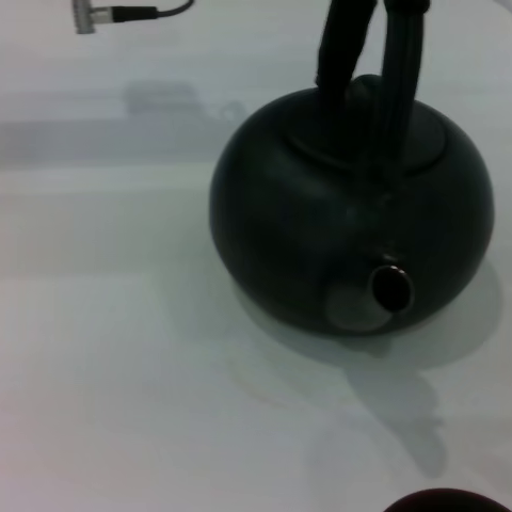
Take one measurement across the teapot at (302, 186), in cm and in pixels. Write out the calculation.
Physical span ≈ 12.0 cm
Edge pixels: (210, 218), (463, 132)
Span in pixels = √((463 − 210)² + (218 − 132)²) = 267 px
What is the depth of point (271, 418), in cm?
27.2
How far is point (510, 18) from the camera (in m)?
0.634
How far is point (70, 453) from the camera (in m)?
0.253
